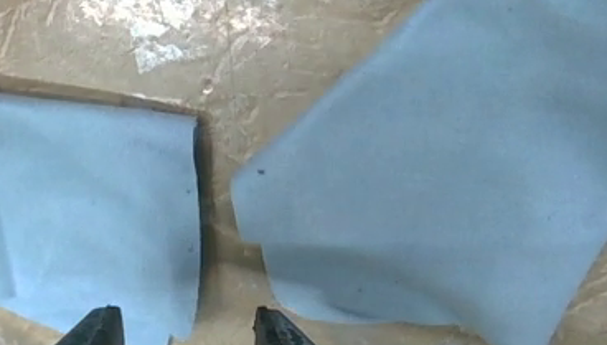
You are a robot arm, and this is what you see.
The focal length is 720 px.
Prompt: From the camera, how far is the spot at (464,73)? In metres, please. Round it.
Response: It's about 0.12 m away.

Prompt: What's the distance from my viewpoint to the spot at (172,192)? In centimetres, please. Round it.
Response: It's about 15 cm away.

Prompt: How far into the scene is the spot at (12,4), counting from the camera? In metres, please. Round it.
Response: Its depth is about 0.15 m.

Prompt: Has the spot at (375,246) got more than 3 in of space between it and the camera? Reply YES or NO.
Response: YES

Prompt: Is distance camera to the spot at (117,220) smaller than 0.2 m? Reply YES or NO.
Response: YES

